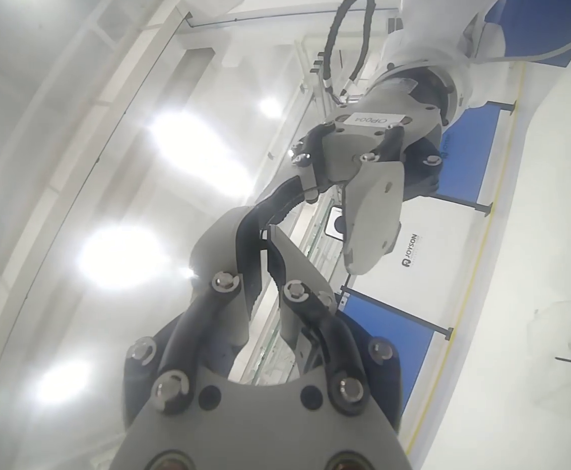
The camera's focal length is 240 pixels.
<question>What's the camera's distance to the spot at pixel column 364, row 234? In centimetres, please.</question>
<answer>The depth is 13.5 centimetres.</answer>
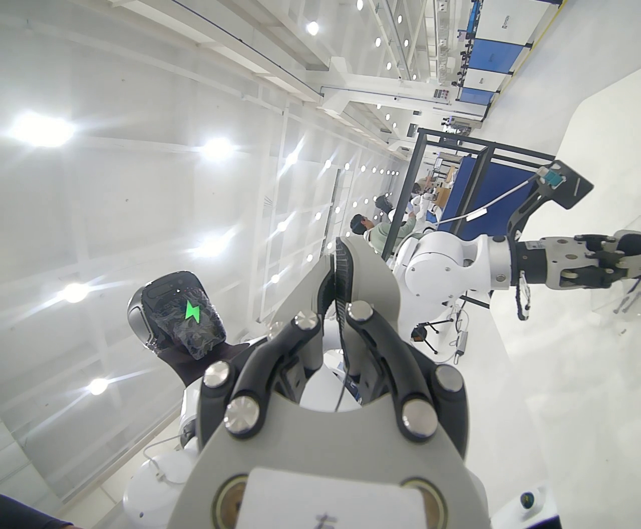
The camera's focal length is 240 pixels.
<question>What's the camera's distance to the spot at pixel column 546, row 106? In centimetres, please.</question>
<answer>The depth is 274.9 centimetres.</answer>
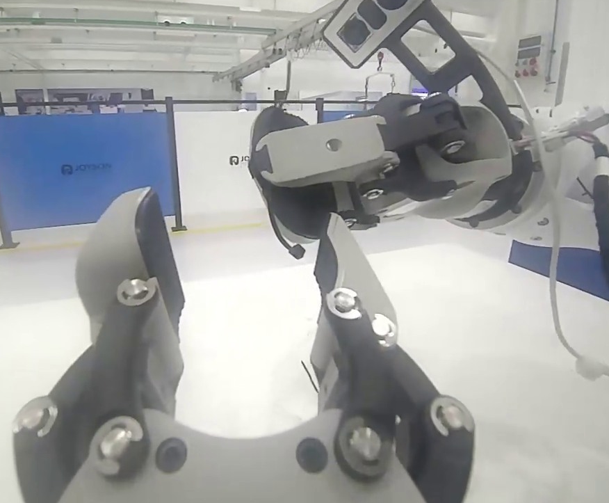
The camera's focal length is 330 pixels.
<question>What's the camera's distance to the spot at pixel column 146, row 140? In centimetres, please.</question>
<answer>The depth is 261.7 centimetres.</answer>
